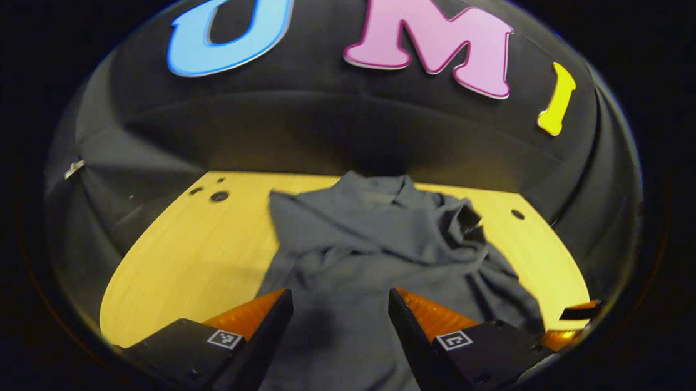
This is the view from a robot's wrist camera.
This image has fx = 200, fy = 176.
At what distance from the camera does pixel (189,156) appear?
Pixel (189,156) has a depth from the camera of 458 mm.
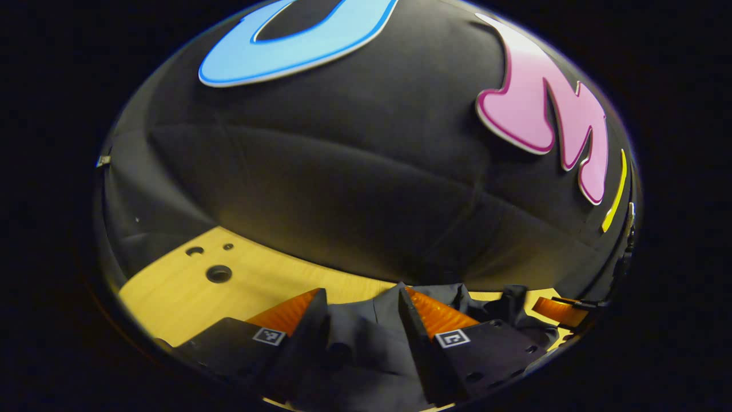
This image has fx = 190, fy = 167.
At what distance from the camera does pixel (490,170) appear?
Pixel (490,170) has a depth from the camera of 149 mm.
